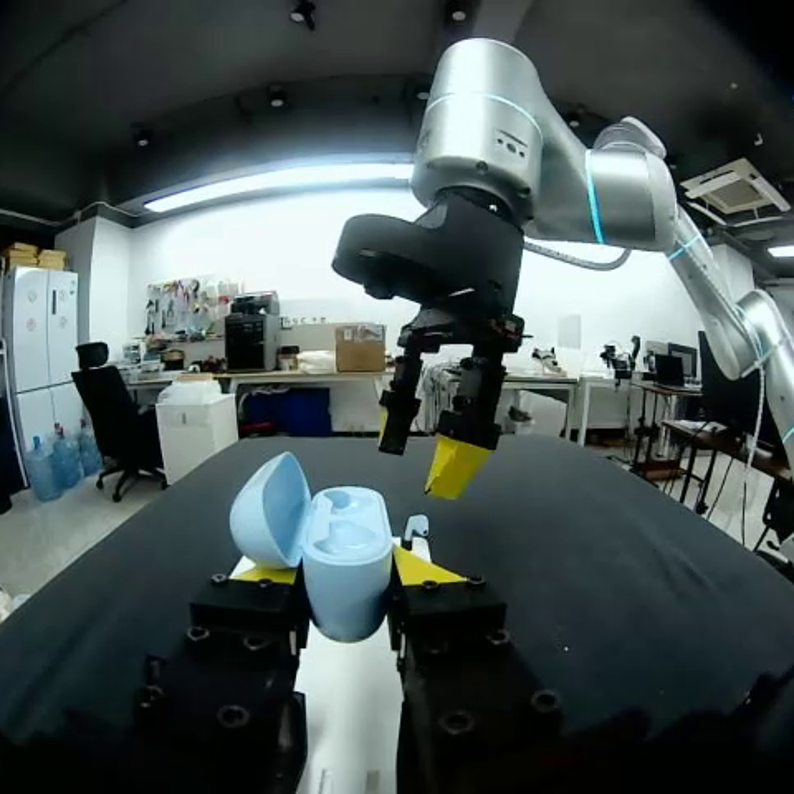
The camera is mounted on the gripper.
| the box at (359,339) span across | 13.3 inches |
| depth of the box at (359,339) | 95.1 inches |
